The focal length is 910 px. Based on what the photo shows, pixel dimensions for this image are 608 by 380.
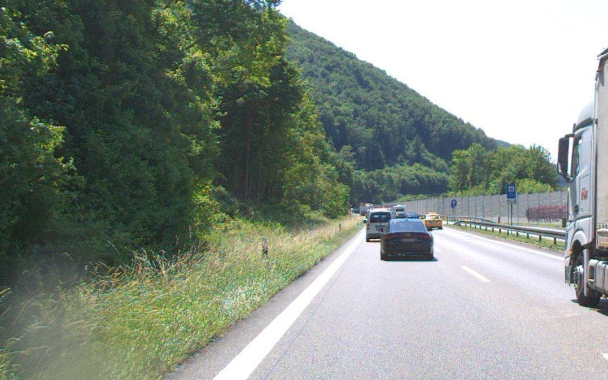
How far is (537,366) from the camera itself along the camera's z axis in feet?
30.4

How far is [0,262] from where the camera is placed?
49.3ft

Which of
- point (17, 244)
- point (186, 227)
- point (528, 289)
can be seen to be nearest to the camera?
point (17, 244)

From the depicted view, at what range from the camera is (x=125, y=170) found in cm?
2156

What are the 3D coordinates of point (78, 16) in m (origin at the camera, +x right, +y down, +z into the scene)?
(-5.92, -4.36, 24.99)

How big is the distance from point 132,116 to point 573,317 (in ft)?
42.1

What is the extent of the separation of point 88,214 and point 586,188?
33.7 ft

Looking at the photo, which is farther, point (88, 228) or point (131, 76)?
point (131, 76)

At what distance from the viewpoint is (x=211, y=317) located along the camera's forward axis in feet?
38.3

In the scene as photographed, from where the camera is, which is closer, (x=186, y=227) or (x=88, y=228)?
(x=88, y=228)

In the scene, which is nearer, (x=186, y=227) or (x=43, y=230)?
(x=43, y=230)

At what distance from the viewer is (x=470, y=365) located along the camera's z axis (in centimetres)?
925

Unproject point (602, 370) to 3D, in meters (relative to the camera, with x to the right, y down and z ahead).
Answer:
(3.00, 1.73, 8.92)

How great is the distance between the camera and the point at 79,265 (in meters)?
17.2

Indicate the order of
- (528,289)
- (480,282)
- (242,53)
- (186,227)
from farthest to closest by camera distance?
(242,53) → (186,227) → (480,282) → (528,289)

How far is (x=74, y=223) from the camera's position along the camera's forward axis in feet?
62.6

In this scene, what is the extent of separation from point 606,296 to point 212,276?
7.13 m

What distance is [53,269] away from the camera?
54.3 feet

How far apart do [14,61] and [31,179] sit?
242cm

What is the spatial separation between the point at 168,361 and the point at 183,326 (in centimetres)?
122

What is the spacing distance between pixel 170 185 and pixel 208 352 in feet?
47.4

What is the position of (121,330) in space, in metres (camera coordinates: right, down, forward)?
(-1.74, 1.28, 8.96)

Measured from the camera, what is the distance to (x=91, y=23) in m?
24.9
